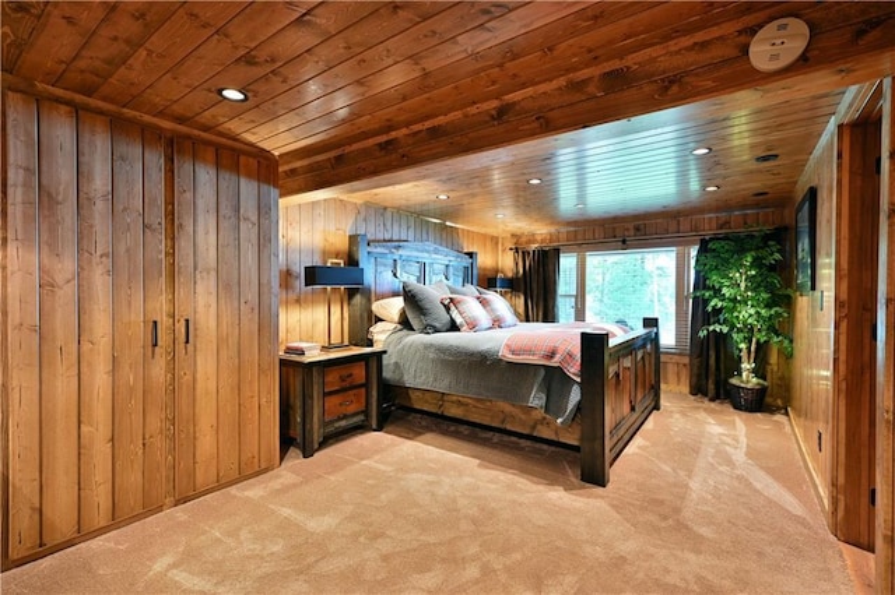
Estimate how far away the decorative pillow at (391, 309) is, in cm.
405.9
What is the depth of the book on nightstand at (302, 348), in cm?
323.2
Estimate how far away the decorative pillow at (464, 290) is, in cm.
456.2
